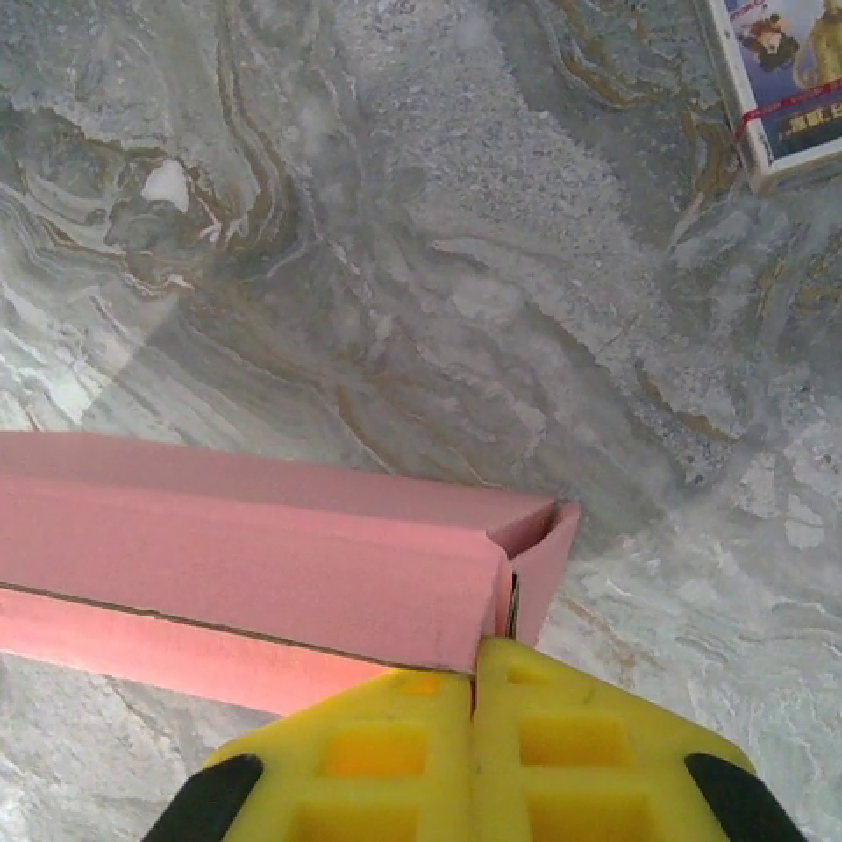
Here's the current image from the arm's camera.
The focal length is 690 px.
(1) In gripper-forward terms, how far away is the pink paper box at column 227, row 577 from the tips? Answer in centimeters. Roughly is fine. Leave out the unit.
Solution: 1
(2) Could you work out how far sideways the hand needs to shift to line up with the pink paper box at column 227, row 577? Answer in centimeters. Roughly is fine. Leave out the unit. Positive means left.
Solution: 4
